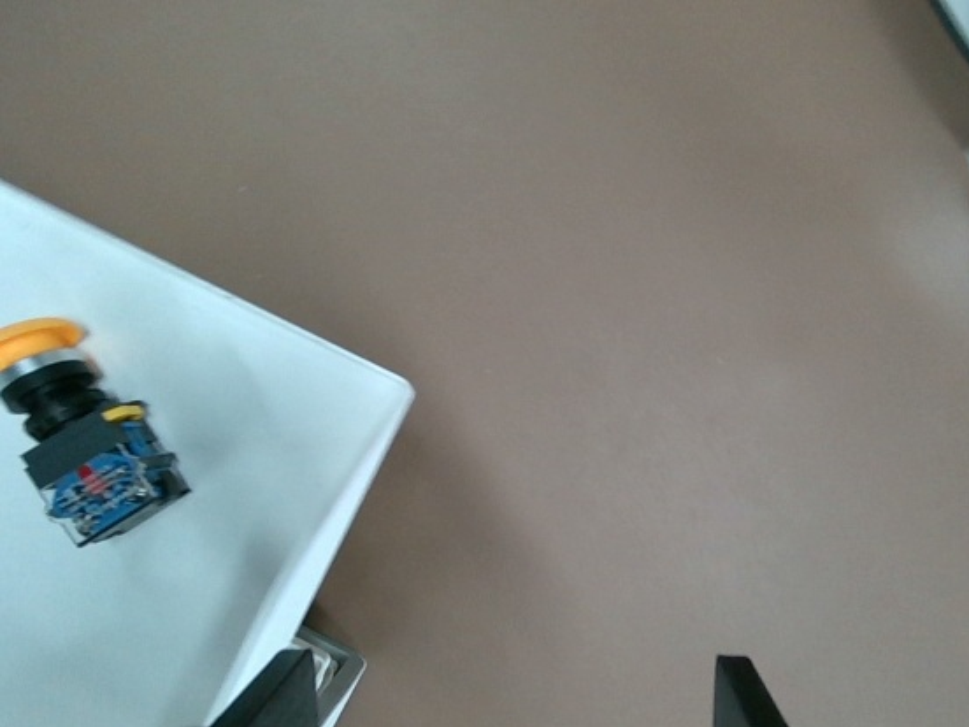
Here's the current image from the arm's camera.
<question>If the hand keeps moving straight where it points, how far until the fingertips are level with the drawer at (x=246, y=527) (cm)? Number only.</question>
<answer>11.5</answer>
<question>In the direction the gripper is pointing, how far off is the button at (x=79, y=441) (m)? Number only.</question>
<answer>0.087</answer>
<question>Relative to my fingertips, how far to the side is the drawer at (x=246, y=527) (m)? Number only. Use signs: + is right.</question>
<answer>-0.119</answer>
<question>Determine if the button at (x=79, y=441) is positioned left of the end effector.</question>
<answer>Yep.</answer>
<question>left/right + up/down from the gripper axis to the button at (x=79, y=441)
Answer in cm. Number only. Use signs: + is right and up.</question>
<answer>(-16.5, 4.4)</answer>
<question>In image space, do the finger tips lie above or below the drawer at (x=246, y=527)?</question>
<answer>Below.</answer>
